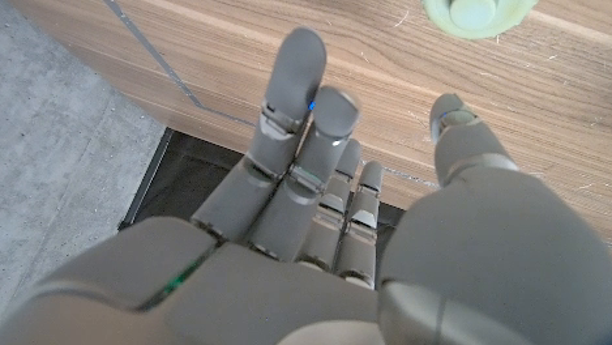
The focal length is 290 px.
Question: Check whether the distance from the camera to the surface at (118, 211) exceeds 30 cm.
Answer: Yep

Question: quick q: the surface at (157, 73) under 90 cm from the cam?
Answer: Yep

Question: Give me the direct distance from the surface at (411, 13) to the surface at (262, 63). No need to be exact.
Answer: 19 cm

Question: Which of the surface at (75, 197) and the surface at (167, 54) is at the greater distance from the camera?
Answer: The surface at (75, 197)

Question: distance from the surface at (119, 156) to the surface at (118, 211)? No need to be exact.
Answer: 14 cm

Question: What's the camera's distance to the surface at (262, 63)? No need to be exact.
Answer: 35 cm

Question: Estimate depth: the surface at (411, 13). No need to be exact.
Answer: 21 cm

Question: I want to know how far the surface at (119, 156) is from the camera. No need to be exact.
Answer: 75 cm

